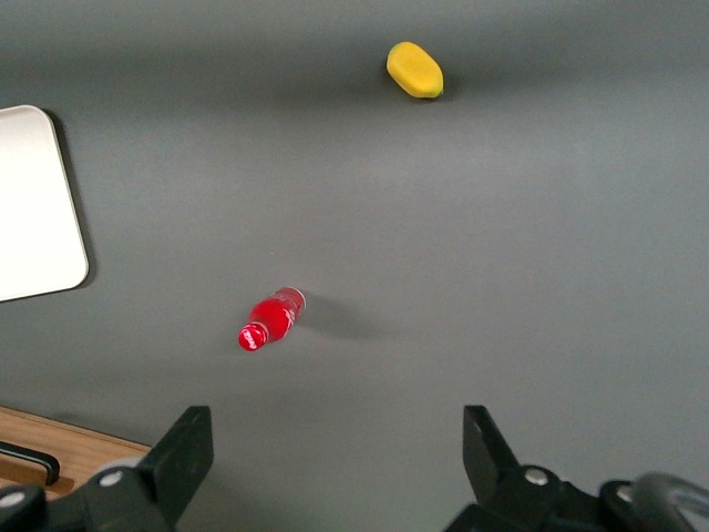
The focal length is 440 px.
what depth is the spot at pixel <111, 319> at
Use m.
Looks like 0.641 m.
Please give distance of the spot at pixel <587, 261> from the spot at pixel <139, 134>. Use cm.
Looks like 63.0 cm.
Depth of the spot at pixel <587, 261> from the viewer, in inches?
Estimated at 23.5 in.
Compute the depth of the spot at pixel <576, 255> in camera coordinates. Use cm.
59.6 cm.
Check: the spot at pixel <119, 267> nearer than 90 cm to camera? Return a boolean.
True
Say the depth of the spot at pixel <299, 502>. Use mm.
The spot at pixel <299, 502> sits about 676 mm away.
